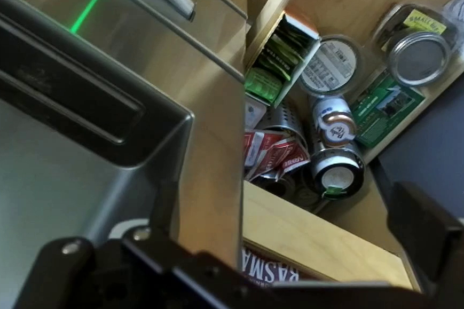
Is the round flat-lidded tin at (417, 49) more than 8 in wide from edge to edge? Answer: no
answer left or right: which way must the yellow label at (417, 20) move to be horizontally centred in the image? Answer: left
